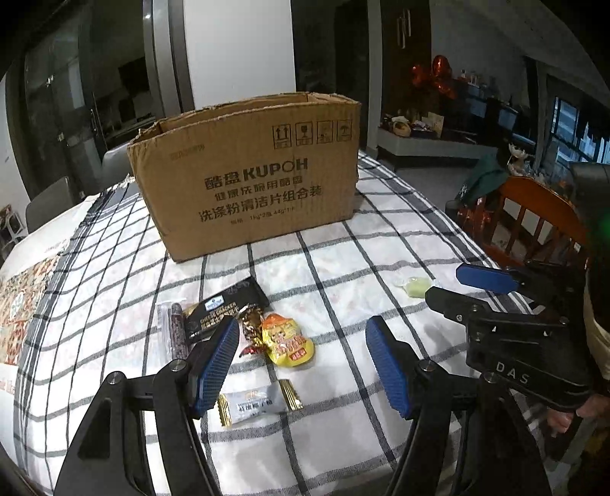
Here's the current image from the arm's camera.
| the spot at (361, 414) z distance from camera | 5.4 inches |
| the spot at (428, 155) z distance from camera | 80.3 inches |
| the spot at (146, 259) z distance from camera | 10.5 inches |
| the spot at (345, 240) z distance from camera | 10.6 inches |
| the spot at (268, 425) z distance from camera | 5.2 inches |
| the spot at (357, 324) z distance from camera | 7.5 inches |
